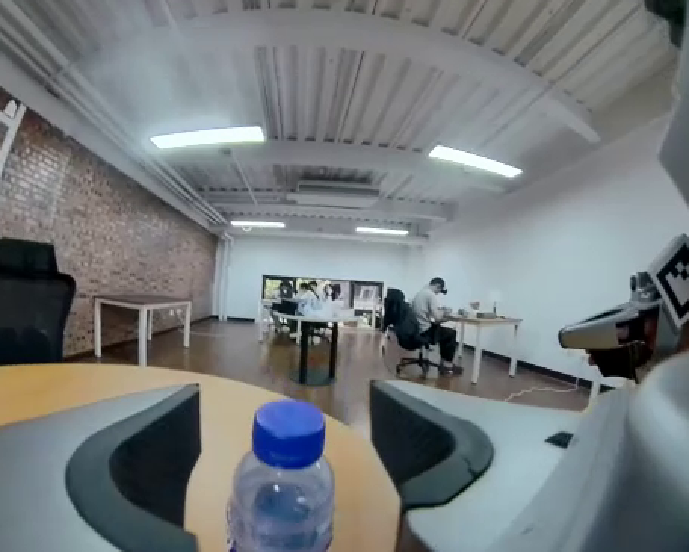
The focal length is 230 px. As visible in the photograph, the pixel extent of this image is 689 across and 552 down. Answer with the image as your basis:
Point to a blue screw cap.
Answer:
[292,431]

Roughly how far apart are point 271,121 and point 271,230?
9.938ft

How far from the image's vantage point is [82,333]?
4.605ft

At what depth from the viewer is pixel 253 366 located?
249.9 cm

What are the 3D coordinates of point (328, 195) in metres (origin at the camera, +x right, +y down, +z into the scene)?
(-0.224, -1.285, 3.564)

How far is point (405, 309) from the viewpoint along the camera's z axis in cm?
260.4

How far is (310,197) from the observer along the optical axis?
3.641 metres

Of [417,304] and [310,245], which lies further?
[310,245]

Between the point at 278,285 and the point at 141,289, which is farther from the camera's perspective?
the point at 278,285

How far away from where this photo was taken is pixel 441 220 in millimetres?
4749

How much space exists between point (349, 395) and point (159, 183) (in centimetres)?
387.9

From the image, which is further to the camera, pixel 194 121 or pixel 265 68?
pixel 194 121

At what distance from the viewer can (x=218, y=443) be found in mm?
307

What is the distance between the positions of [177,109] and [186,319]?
9.139 feet

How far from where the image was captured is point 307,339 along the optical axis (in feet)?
7.506

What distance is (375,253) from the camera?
5.622 m

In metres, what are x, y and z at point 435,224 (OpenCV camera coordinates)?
(2.135, -1.161, 5.268)

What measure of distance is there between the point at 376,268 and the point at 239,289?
3372 millimetres
